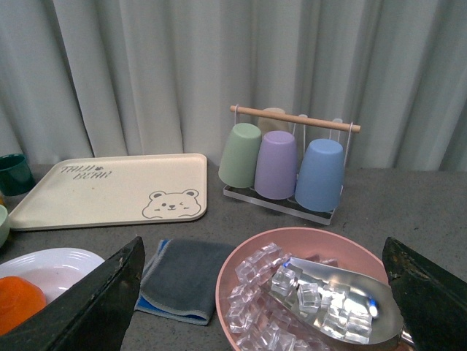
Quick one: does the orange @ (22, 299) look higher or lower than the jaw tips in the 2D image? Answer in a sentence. In the 2D image, the orange @ (22, 299) appears lower than the jaw tips.
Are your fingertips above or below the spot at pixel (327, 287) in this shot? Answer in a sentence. In the shot, the fingertips are above the spot at pixel (327, 287).
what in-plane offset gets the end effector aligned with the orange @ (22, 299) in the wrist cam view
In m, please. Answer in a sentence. Lining the jaws up with the orange @ (22, 299) requires a translation of 0.268 metres to the left and 0.234 metres down.
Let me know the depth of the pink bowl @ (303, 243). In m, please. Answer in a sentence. From where the picture was taken, the pink bowl is about 0.391 metres away.
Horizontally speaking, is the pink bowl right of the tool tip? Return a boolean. True
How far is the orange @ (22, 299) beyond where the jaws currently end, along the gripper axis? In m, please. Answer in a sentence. Along the gripper's pointing direction, the orange @ (22, 299) lies ahead of the fingertips by 0.155 metres.
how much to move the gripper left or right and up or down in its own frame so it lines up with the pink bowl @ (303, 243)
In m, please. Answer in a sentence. Aligning the claw with the pink bowl @ (303, 243) in the gripper frame takes 0.085 metres to the right and 0.201 metres down.
